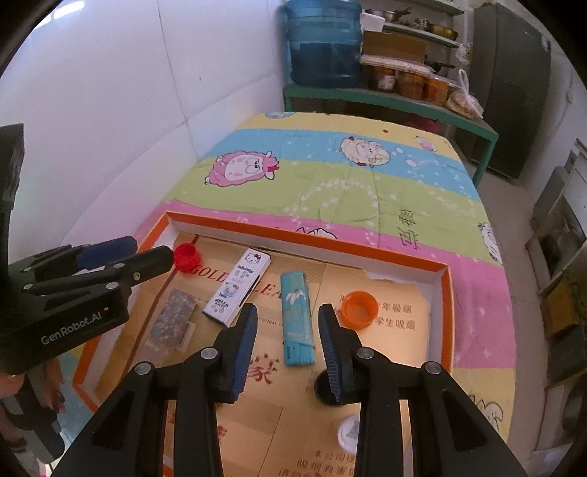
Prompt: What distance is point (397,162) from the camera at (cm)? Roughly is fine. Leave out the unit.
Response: 32

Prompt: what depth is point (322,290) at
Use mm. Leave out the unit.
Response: 195

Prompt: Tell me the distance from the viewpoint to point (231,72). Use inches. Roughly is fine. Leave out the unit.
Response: 15

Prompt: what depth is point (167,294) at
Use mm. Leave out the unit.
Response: 202

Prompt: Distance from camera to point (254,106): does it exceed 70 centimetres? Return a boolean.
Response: False

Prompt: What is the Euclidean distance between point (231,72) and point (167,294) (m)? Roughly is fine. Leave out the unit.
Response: 0.48

